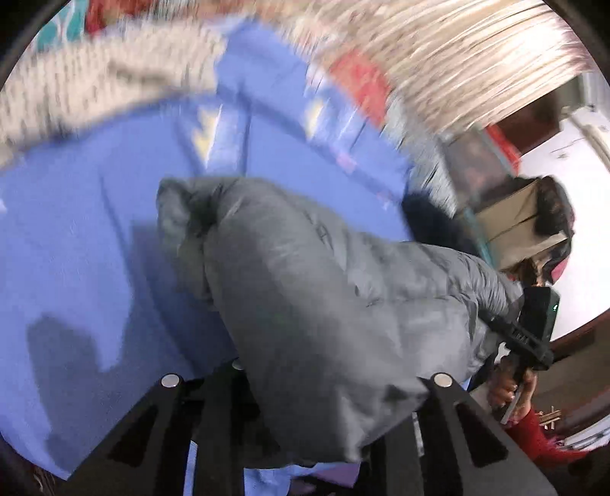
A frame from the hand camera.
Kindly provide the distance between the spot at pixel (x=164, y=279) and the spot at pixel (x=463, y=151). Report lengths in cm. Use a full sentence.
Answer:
A string stretched from the spot at pixel (x=164, y=279) to the spot at pixel (x=463, y=151) would measure 166.4 cm.
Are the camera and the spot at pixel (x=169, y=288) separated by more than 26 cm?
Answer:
No.
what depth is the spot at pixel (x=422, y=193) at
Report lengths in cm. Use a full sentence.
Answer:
The estimated depth of the spot at pixel (x=422, y=193) from the camera is 65.5 cm.
